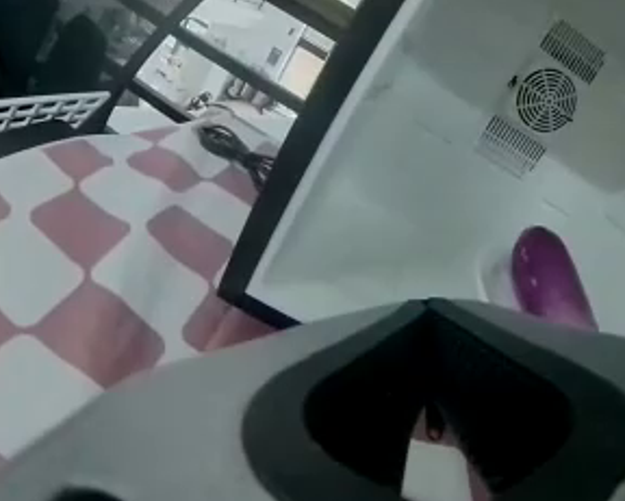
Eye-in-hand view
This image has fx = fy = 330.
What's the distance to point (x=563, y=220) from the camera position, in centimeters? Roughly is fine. Approximately 38 centimeters.
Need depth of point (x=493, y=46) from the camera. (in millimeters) Looks like 291 millimeters.
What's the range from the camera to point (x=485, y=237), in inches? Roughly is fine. It's about 17 inches away.
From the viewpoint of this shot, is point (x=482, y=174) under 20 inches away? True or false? True
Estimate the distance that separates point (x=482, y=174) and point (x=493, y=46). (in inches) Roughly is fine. Somewhere around 7 inches.
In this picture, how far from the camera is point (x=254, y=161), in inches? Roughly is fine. 20 inches from the camera.
